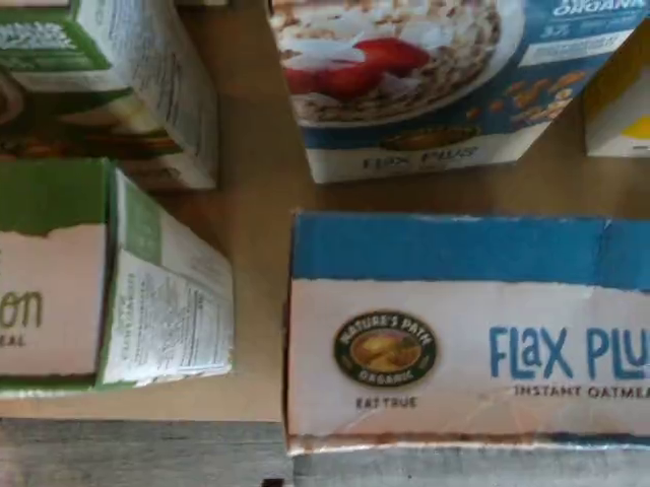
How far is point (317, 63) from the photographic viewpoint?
21.5cm

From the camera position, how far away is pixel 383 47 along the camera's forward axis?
20.9 cm

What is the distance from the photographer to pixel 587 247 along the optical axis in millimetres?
173

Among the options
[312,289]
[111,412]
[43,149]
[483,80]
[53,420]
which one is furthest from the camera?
[53,420]

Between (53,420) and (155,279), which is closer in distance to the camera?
(155,279)

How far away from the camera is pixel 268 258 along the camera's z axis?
1.217 ft

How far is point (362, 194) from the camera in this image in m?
0.377

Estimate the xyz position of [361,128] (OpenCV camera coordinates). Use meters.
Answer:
(0.013, -0.058, 0.280)

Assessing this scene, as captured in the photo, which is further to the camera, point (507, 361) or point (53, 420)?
point (53, 420)

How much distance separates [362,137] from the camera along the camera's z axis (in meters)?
0.292

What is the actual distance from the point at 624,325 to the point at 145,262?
0.145 m

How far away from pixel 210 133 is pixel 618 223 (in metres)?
0.247

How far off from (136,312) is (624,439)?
14.3 cm

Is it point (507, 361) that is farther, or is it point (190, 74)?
point (190, 74)

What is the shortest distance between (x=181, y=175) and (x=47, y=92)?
0.108 metres

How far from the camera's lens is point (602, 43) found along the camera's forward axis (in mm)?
225

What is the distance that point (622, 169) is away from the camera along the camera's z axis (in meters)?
0.377

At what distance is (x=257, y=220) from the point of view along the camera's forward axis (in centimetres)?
37.5

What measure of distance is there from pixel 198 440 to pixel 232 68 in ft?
0.841

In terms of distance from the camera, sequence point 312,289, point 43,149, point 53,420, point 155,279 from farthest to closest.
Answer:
point 53,420 > point 43,149 > point 155,279 > point 312,289

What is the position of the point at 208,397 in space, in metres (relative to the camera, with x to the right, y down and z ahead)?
(-0.074, 0.084, 0.362)

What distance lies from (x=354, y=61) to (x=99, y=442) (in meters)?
0.347

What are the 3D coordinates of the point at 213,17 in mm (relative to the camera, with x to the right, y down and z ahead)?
(-77, -152, 396)
